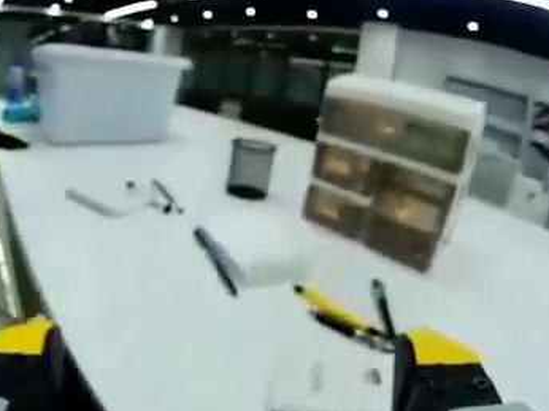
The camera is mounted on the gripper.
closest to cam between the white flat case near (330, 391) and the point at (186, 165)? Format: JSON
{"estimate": "white flat case near (330, 391)"}
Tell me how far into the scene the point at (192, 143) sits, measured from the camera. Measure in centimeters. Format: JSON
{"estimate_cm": 98.1}
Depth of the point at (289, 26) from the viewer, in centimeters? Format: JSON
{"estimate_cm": 515.5}
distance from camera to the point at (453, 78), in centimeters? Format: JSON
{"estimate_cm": 452.9}
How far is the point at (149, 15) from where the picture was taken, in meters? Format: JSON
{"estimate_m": 5.267}
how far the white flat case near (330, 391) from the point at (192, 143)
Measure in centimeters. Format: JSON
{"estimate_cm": 87.6}
